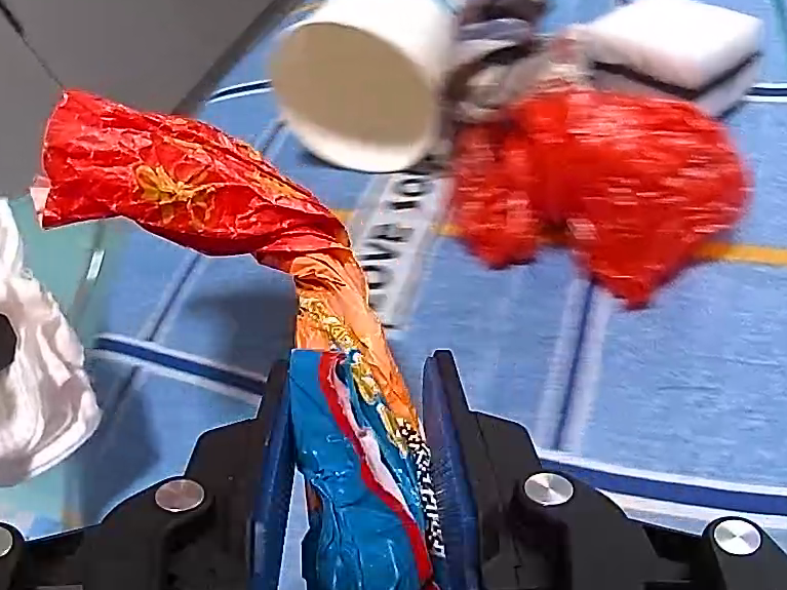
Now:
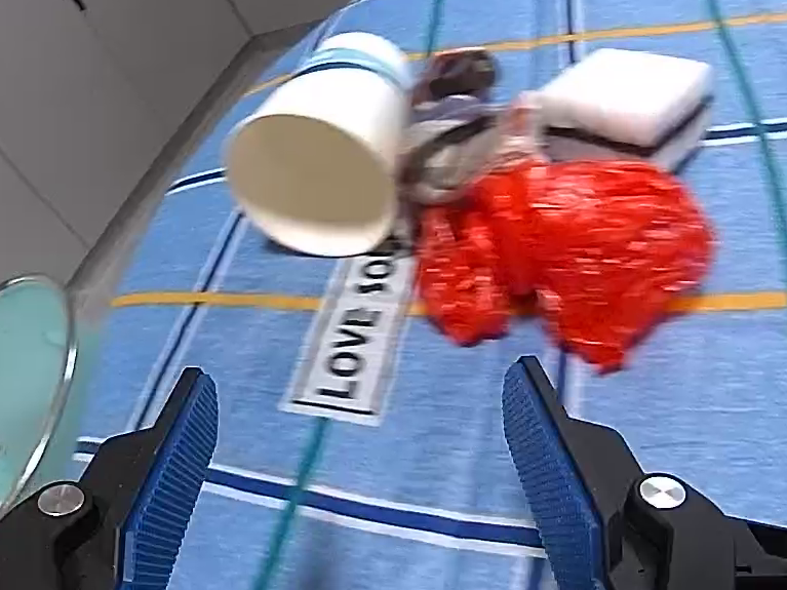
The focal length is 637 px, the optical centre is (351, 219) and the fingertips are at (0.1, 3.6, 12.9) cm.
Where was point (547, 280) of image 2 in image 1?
[581, 208]
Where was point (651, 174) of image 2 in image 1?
[692, 114]
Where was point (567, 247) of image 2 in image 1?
[604, 176]
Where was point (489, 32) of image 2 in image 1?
out of view
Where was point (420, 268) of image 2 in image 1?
[455, 187]
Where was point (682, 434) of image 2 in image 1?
[699, 379]
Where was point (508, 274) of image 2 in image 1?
[543, 198]
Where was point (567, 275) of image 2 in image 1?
[602, 204]
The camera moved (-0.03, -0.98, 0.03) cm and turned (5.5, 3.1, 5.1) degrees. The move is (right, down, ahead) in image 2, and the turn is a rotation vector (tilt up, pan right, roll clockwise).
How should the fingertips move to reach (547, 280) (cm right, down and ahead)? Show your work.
Same point in image 1: (581, 208)
Lens distortion: too large to triangulate
Depth ≈ 18.4 cm
Right of the camera ≈ 5.9 cm
Down from the camera ≈ 1.8 cm
From the fingertips = (right, down, depth) − fingertips = (5.9, 1.8, 18.4) − (0.1, 3.6, 12.9) = (5.8, -1.8, 5.5) cm
Between the fingers? no
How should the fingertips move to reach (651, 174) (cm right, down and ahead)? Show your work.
Same point in image 1: (692, 114)
Lens distortion: too large to triangulate
Depth ≈ 17.6 cm
Right of the camera ≈ 9.0 cm
Down from the camera ≈ -1.3 cm
From the fingertips = (right, down, depth) − fingertips = (9.0, -1.3, 17.6) − (0.1, 3.6, 12.9) = (8.9, -4.9, 4.7) cm
Between the fingers? no
